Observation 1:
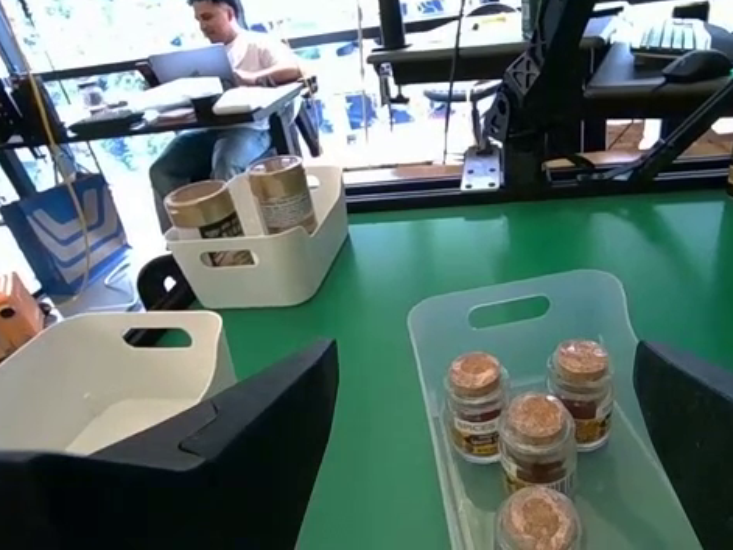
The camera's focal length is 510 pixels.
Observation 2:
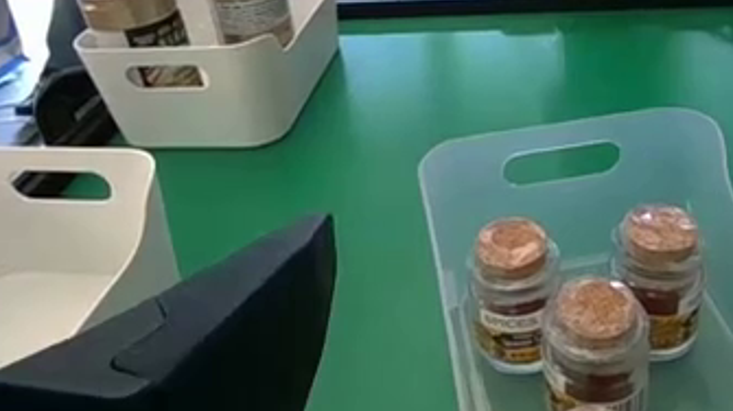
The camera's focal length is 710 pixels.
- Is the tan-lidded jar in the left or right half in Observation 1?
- right
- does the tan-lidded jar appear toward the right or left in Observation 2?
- right
